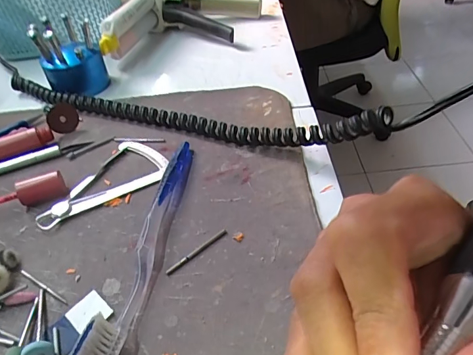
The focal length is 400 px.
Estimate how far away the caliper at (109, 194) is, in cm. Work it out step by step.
Edge pixels: (35, 219), (168, 160)
Real span ≈ 10.8 cm
Span in the image = sqrt((168 - 35)^2 + (219 - 160)^2) = 145 px
Depth = focal length * real span / span in the image = 400 * 10.8 / 145 = 29.8 cm
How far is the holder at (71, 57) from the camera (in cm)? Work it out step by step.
Edge pixels: (62, 14), (95, 95)
Real span ≈ 8.7 cm
Span in the image = sqrt((95 - 62)^2 + (95 - 14)^2) = 87 px
Depth = focal length * real span / span in the image = 400 * 8.7 / 87 = 40.0 cm
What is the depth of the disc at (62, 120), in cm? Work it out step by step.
Edge pixels: (45, 118), (79, 118)
Real span ≈ 2.9 cm
Span in the image = 79 - 45 = 34 px
Depth = focal length * real span / span in the image = 400 * 2.9 / 34 = 34.1 cm
